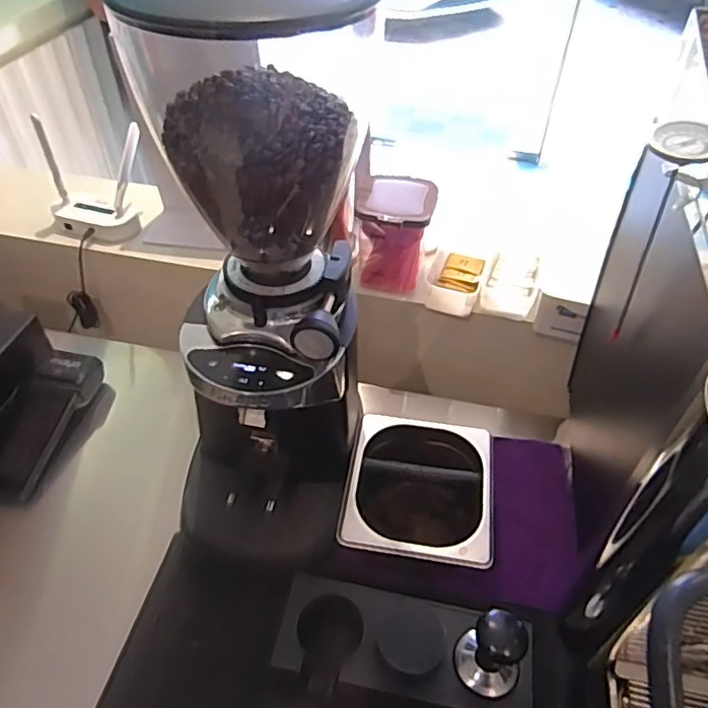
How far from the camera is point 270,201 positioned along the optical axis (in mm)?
460

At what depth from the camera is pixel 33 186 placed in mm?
1346

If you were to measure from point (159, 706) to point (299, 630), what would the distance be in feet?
0.56

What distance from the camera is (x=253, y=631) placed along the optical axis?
61.8 centimetres

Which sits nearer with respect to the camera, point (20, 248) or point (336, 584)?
point (336, 584)

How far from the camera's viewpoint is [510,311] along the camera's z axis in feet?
2.69

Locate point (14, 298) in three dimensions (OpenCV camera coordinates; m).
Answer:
(-0.633, -0.103, 1.087)

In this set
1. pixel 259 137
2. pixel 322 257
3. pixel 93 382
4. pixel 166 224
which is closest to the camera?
pixel 259 137

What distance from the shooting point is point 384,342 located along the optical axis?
2.955ft

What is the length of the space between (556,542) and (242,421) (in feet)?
1.36

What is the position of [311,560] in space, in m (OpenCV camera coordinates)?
(-0.046, 0.227, 0.639)

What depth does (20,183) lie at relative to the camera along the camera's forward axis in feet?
4.26

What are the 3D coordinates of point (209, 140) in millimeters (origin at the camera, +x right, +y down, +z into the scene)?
(-114, -168, 458)

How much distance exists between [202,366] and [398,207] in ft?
1.28

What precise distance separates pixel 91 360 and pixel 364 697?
596 mm

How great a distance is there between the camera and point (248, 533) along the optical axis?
2.151 ft

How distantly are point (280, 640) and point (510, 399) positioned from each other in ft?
2.02

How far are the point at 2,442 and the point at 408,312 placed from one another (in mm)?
596

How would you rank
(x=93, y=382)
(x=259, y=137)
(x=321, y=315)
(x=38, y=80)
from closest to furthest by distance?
(x=259, y=137)
(x=321, y=315)
(x=93, y=382)
(x=38, y=80)

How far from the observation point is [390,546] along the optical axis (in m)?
0.60

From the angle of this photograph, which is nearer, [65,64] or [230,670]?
[230,670]

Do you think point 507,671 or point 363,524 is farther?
point 363,524

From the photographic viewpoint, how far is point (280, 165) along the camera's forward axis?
0.44m
